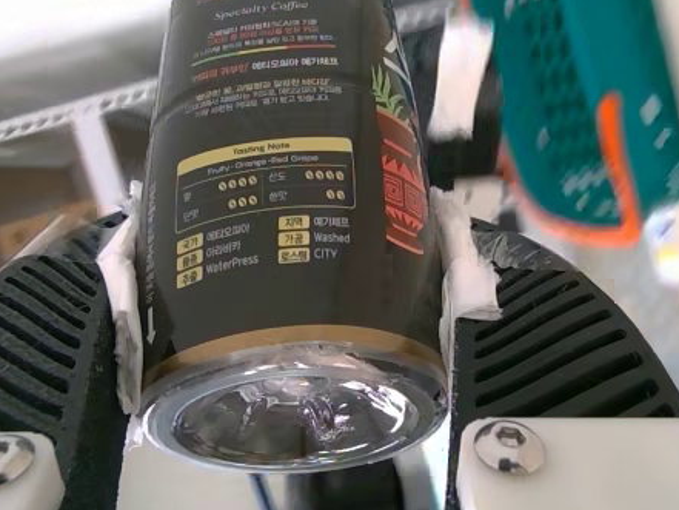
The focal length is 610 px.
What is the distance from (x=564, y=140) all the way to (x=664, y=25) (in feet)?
0.811

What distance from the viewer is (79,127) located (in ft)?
3.536

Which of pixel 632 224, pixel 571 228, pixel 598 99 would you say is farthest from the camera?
pixel 571 228

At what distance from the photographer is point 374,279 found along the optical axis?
0.310 ft

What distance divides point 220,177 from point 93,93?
1.342m

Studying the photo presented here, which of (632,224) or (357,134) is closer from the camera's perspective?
(357,134)

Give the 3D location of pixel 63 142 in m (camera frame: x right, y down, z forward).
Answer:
(-0.563, -0.230, 1.224)

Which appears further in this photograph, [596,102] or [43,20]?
[43,20]

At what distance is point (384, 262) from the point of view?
0.316ft

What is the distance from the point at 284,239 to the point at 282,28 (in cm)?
4.4

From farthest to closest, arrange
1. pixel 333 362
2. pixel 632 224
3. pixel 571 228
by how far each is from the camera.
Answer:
pixel 571 228 > pixel 632 224 > pixel 333 362

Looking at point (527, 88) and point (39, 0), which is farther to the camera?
point (39, 0)

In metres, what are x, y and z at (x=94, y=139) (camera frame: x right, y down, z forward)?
(-0.442, -0.209, 1.083)

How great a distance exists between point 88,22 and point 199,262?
38.79 inches

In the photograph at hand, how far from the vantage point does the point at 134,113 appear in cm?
114.5

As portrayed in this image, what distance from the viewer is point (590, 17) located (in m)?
0.468

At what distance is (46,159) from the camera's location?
1.340 metres

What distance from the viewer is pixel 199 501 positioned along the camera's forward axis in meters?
2.485

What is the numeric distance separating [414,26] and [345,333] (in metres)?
1.057

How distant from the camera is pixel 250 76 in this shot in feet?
0.351

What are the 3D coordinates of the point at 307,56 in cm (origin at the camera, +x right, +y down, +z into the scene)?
(-0.6, -3.6, 10.9)

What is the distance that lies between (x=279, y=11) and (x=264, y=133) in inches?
1.12

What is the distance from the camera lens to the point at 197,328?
9.2cm
